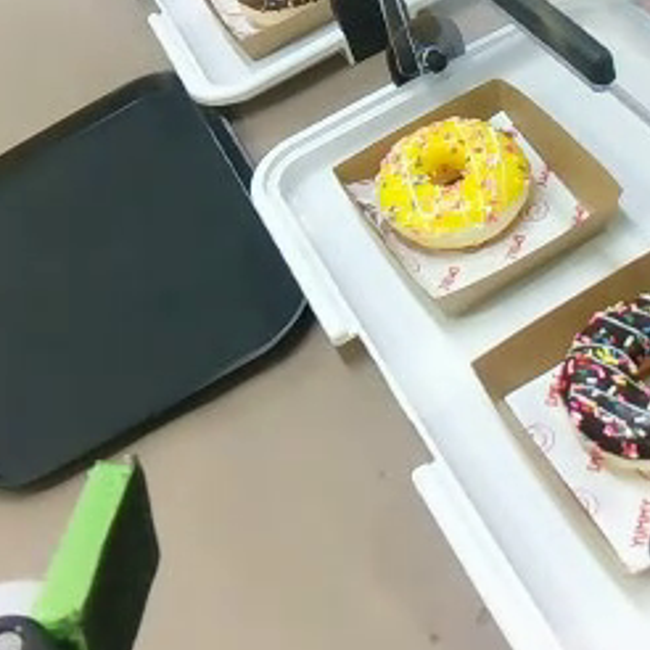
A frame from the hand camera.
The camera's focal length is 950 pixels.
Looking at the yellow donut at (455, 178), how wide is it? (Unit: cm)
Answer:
The real-world width of the yellow donut at (455, 178) is close to 9.4 cm.
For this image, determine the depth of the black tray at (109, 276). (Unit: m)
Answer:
Seen from the camera, the black tray at (109, 276) lies at a depth of 0.653 m.
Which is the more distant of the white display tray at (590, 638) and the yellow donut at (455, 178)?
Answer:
Of the white display tray at (590, 638) and the yellow donut at (455, 178), the more remote from the camera is the yellow donut.
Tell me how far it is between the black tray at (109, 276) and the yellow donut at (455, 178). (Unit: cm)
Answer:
Measured point to point, the black tray at (109, 276) and the yellow donut at (455, 178) are 25.5 cm apart.
